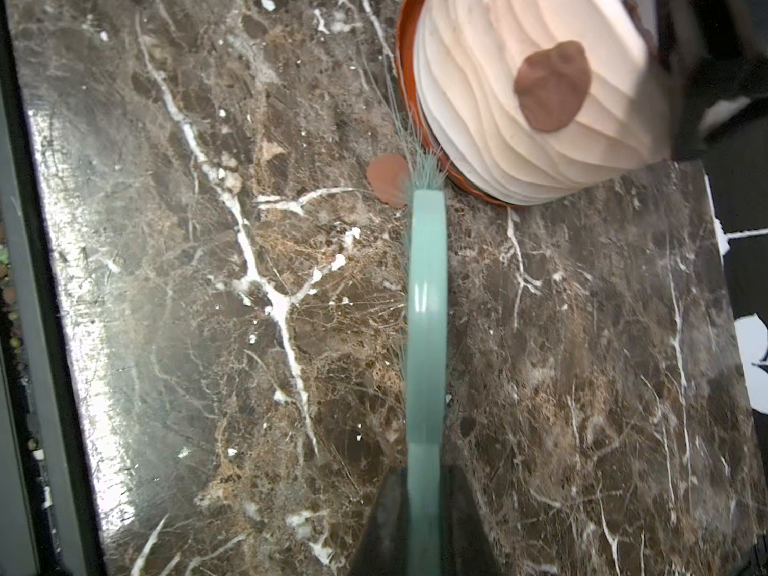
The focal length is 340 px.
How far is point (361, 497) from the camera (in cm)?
25.1
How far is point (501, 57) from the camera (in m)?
0.194
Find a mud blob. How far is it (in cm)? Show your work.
Pixel: (552, 82)
Edge pixels: (518, 100), (590, 75)
Apparent size = √((590 − 518)² + (100 − 75)²) = 76 px
Actual size ≈ 4.0 cm
Depth = focal length × actual size / apparent size = 340 × 4.0 / 76 = 17.9 cm
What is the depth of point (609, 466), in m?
0.361
